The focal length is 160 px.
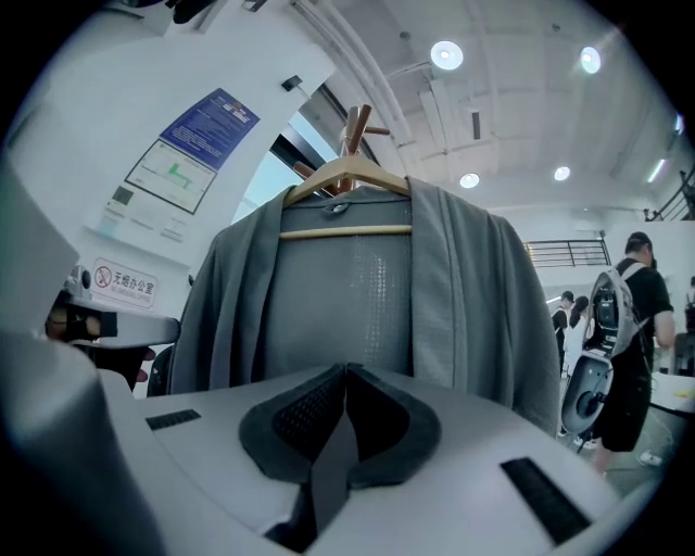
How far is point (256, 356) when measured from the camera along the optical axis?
6.38 inches

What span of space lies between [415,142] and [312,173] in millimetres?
4072

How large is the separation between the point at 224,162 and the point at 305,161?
37.89 inches

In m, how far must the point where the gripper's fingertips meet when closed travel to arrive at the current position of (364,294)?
0.07

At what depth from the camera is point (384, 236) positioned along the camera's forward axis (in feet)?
0.56

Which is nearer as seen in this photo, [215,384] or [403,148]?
[215,384]

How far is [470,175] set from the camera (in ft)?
10.69

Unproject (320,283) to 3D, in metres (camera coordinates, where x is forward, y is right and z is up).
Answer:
(0.170, -0.029, -0.003)

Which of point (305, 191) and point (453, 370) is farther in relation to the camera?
point (305, 191)

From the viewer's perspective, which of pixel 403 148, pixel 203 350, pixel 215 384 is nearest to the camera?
pixel 215 384

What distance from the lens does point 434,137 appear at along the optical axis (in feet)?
8.60

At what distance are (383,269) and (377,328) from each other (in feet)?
0.18

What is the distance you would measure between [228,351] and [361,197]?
0.25 m

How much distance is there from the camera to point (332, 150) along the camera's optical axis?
6.824 feet

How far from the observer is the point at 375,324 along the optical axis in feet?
0.46

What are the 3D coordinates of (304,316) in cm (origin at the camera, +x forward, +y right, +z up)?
(16.2, -4.5, -3.6)

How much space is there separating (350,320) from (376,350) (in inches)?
1.37

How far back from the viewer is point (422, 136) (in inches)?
103.41

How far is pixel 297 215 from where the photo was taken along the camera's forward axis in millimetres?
218

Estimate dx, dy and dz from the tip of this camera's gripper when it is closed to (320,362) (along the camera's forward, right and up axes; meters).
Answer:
(0.039, -0.019, -0.024)

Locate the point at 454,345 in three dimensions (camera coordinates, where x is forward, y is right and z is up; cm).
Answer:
(11.2, 8.4, -5.1)

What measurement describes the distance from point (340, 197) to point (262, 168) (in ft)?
4.22

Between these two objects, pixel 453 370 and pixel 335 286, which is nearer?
pixel 453 370

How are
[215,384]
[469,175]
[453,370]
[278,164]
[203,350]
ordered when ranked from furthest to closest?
1. [469,175]
2. [278,164]
3. [203,350]
4. [215,384]
5. [453,370]

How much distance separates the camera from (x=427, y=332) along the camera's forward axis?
4.60 inches

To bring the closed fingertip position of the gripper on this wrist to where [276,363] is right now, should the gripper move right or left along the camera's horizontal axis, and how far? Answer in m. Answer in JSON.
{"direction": "left", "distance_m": 0.069}

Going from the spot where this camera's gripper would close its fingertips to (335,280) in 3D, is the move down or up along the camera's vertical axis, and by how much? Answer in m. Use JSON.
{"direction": "up", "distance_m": 0.054}
